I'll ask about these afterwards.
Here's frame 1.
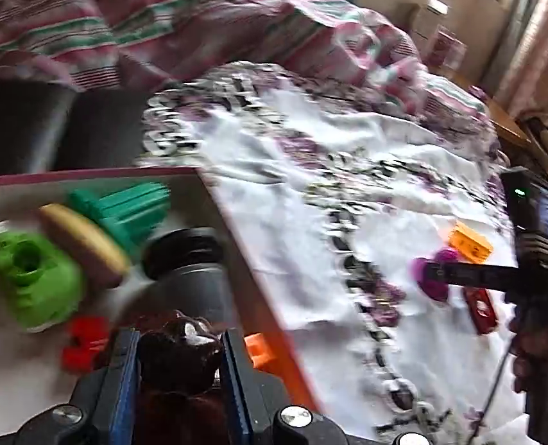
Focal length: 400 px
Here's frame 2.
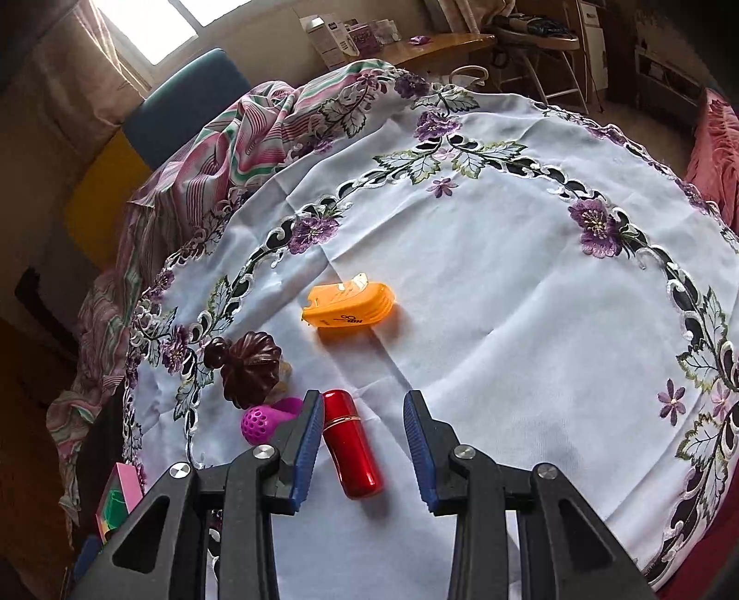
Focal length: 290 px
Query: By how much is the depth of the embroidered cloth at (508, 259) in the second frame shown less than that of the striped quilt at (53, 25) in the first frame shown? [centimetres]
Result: 31.3 cm
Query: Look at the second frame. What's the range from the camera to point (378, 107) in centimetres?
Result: about 31.1 cm
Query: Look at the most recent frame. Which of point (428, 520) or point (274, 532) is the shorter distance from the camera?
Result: point (428, 520)
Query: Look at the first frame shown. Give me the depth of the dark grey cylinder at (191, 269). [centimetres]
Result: about 22.3 cm
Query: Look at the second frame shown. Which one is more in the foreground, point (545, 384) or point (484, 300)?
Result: point (545, 384)
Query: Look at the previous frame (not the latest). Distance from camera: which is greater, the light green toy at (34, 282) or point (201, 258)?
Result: point (201, 258)
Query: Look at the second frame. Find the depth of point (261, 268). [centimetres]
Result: about 29.3 cm
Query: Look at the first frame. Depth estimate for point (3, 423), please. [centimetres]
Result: about 15.3 cm
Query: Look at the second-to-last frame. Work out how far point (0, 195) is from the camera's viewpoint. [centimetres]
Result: about 23.6 cm
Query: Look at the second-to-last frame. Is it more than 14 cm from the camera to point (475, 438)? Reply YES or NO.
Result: YES
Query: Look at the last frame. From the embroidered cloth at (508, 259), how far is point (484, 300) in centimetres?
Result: about 4.0 cm
